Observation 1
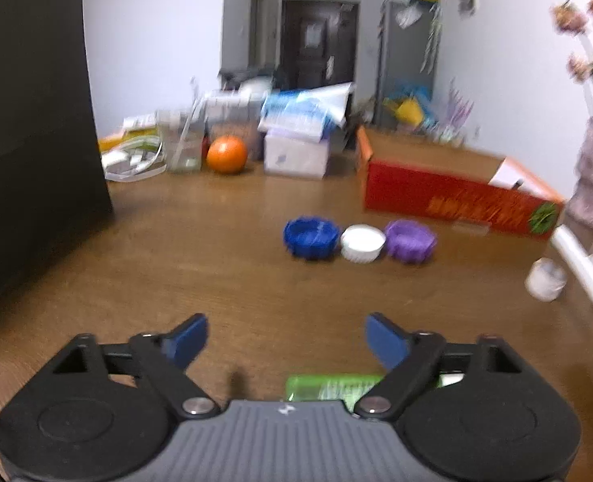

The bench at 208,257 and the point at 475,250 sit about 30.4 cm from each other.
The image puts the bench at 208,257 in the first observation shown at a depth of 28.2 cm.
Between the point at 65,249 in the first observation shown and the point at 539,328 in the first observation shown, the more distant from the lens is the point at 65,249 in the first observation shown.
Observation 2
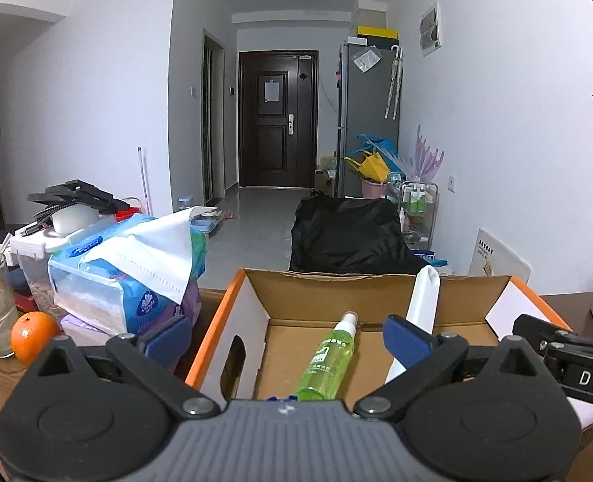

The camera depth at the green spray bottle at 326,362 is 23.7 cm.
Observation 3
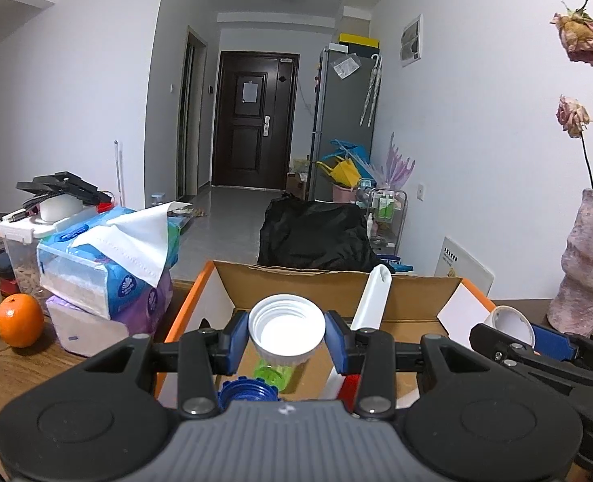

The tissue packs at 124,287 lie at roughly 22.6 cm from the camera.
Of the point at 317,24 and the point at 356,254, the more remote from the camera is the point at 317,24.
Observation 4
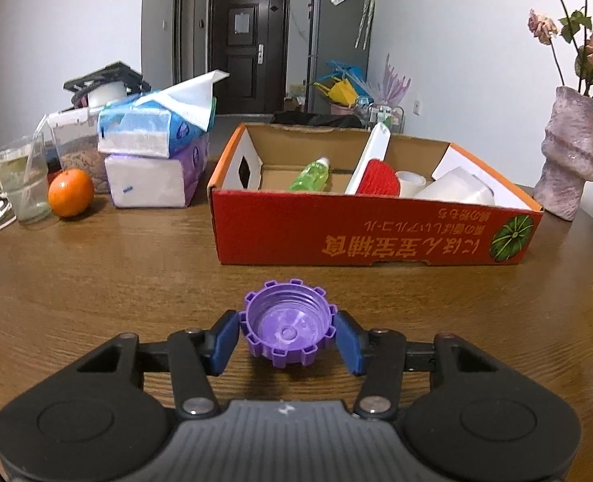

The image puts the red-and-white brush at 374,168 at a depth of 30.7 cm.
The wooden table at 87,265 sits 23.5 cm from the camera.
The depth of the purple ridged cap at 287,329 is 16.3 cm.
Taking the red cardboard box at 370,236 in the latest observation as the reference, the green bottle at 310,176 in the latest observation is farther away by 10.2 cm.
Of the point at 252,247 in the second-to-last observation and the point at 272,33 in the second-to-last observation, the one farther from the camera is the point at 272,33 in the second-to-last observation.
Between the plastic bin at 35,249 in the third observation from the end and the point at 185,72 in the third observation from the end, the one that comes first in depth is the plastic bin at 35,249 in the third observation from the end.
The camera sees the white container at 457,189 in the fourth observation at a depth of 25.2 cm.
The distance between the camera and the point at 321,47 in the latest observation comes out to 237.8 cm.
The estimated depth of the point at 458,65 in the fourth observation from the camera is 110.5 cm.
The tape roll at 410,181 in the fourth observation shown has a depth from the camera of 40.0 cm.
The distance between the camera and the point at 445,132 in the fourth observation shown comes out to 131.0 cm.
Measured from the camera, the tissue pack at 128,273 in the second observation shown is 20.4 cm away.
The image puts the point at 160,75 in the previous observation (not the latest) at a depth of 220.9 cm.
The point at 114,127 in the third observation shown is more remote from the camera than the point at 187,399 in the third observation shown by 204.2 cm.
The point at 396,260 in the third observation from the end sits 124.9 cm from the camera.
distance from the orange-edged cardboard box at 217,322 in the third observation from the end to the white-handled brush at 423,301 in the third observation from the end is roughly 17.8 cm
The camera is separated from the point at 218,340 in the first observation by 20.0 cm.
